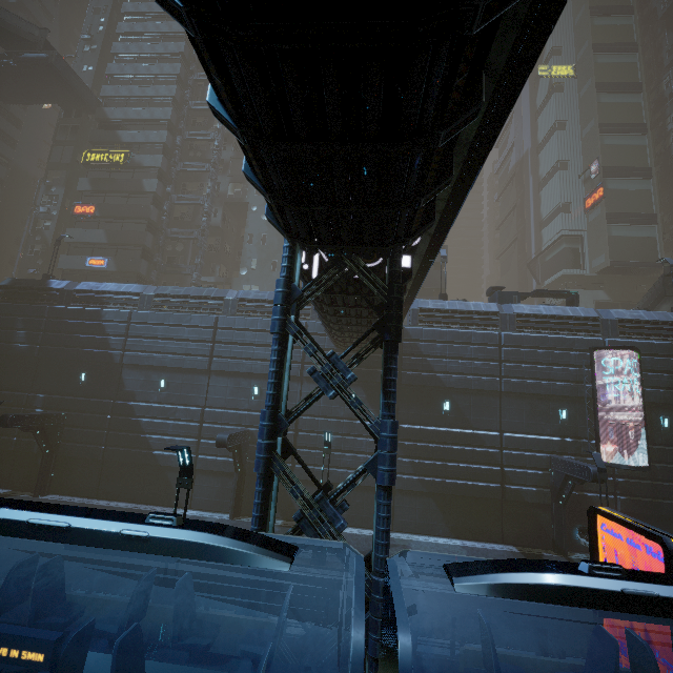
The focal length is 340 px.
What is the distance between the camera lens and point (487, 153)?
22.1ft

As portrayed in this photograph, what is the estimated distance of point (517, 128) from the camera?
56938 mm

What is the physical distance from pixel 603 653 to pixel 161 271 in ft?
128

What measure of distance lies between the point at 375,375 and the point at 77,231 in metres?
35.7

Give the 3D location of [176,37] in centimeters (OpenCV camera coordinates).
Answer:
(-1899, -3542, 3984)

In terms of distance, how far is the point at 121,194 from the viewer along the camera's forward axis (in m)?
36.2

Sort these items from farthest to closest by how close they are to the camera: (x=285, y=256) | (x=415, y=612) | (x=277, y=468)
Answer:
(x=415, y=612), (x=285, y=256), (x=277, y=468)

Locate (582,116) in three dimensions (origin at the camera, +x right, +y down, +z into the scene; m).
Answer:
(32.20, -28.89, 44.12)

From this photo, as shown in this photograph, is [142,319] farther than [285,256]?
Yes

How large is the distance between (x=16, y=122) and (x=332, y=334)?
59839 mm

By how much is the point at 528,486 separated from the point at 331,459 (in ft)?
36.9

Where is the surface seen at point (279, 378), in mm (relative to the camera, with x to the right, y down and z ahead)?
(-1284, 931, 7539)

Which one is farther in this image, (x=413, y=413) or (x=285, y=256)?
(x=413, y=413)

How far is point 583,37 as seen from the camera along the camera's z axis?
148 ft

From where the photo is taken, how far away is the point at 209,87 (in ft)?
14.4

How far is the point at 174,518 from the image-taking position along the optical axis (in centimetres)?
445

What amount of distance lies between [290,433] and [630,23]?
218 feet

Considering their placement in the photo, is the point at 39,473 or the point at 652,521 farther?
the point at 39,473

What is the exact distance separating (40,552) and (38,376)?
43.1ft

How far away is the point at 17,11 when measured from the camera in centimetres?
4491

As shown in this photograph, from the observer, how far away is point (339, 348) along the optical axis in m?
21.1

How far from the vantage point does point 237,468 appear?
757 inches

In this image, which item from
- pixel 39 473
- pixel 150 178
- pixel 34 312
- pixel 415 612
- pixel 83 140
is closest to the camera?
pixel 415 612
